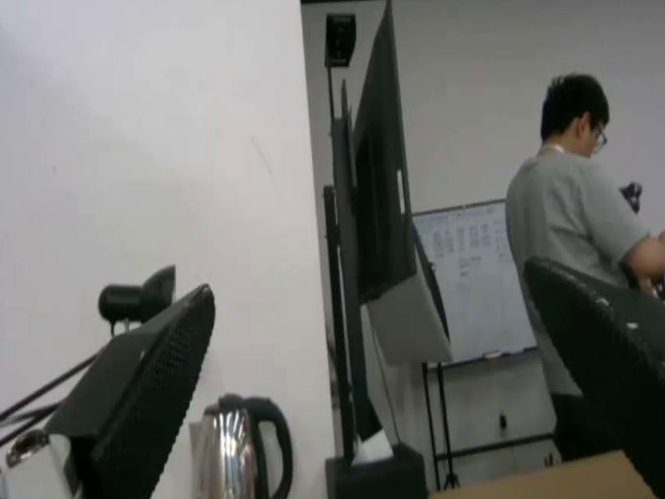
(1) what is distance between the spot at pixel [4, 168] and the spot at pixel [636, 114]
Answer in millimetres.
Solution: 4312 mm.
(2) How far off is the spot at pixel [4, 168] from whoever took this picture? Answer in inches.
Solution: 34.9 in.
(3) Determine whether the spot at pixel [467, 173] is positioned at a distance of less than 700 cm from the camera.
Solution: Yes.
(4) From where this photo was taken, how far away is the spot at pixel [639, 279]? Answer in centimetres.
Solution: 113.6 cm.
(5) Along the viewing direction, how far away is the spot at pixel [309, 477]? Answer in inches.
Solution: 33.9 in.
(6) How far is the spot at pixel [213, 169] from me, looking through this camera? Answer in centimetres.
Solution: 92.8 cm.
